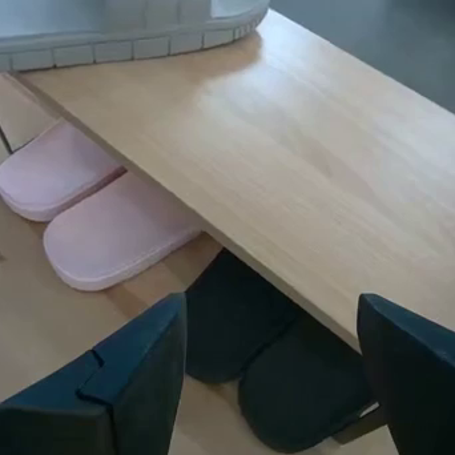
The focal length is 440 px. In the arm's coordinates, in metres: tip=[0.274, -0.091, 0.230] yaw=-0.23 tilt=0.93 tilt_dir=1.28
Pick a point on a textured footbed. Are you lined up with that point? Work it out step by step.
Textured footbed: at (60, 168)
Going straight down, the gripper lands at: (230, 446)
Offset right in the picture ≈ -0.166 m
Offset up in the picture ≈ 0.231 m
Picture right, in the arm's axes = (cos(yaw), sin(yaw)) = (cos(-0.23), sin(-0.23)) = (0.974, -0.228)
Picture up, in the arm's axes = (-sin(yaw), cos(yaw)) = (0.228, 0.974)
Move = offset right · picture right + offset up · picture up = -0.166 · (0.974, -0.228) + 0.231 · (0.228, 0.974) = (-0.109, 0.263) m
New position = tip + move = (0.274, -0.091) + (-0.109, 0.263) = (0.165, 0.172) m
Length of the move = √((-0.109)² + 0.263²) = 0.285 m
Lined up (within 0.02 m)? 0.285 ≥ 0.02, so no
